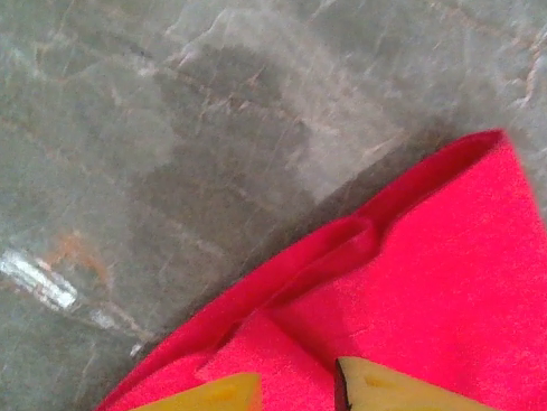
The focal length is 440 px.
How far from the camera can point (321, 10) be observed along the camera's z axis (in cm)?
11.3

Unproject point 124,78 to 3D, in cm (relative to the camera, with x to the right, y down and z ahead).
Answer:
(-3.7, -3.2, 11.3)

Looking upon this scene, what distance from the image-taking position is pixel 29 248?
12.0 cm

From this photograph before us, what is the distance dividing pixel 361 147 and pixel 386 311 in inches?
1.82

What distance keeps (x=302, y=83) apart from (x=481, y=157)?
0.05 meters

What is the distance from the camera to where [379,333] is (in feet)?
0.39

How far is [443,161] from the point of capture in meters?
0.12

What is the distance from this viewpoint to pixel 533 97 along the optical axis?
125 mm

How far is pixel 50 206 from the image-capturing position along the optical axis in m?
0.12

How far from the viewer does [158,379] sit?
125mm

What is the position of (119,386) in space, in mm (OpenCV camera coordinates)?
(-45, 53, 129)

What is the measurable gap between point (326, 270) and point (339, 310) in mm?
11

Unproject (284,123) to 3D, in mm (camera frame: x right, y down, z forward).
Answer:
(3, -22, 119)

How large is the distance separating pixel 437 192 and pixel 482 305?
0.04m

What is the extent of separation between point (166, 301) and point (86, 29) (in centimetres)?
7.4

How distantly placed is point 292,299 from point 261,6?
7.6 centimetres

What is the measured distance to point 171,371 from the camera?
0.408ft

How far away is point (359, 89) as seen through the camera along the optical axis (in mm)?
119
